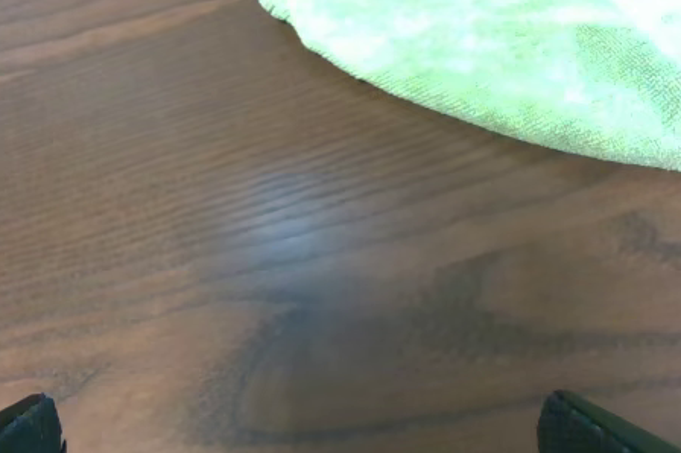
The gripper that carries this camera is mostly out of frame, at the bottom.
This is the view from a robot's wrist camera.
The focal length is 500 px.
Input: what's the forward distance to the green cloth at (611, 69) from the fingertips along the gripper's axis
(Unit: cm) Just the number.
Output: 14.3
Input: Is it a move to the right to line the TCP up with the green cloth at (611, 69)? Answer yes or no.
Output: Yes
